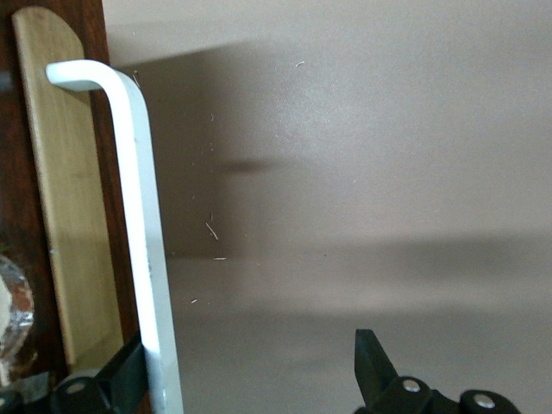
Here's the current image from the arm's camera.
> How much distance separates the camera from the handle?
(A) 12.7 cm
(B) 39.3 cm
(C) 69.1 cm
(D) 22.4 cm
A
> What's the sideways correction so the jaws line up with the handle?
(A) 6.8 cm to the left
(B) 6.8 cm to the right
A
